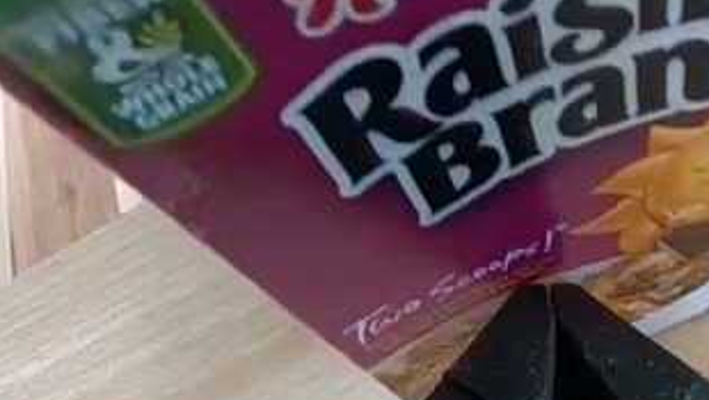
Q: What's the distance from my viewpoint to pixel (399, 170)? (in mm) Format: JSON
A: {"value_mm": 78}
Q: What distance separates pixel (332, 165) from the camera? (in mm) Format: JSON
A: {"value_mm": 76}
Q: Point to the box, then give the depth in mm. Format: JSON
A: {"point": [472, 46], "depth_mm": 67}
